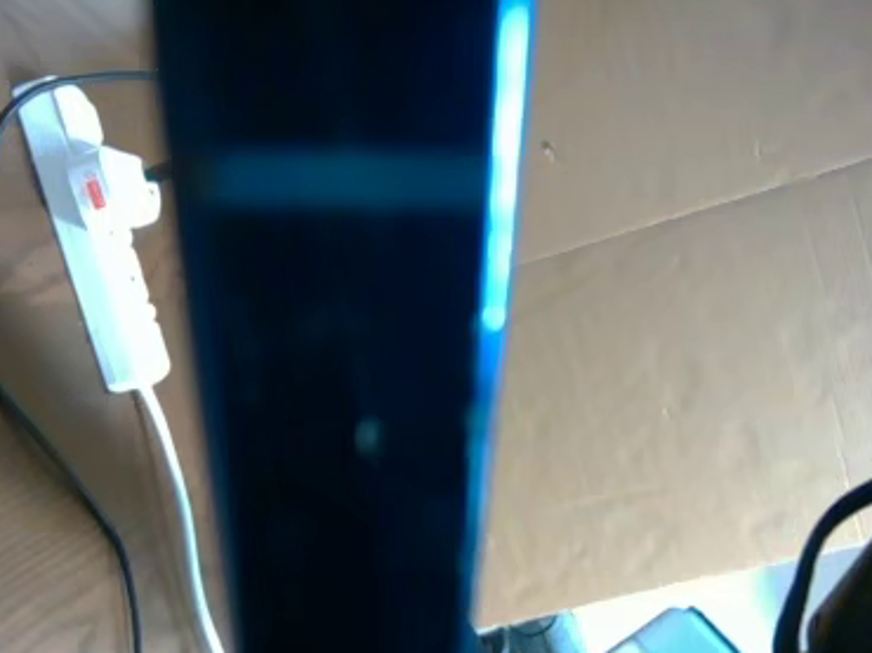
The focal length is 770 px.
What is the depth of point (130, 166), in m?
0.49
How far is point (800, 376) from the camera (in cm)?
81.9
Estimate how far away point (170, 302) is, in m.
0.64
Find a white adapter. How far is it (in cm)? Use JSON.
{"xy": [100, 192], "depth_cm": 46.3}
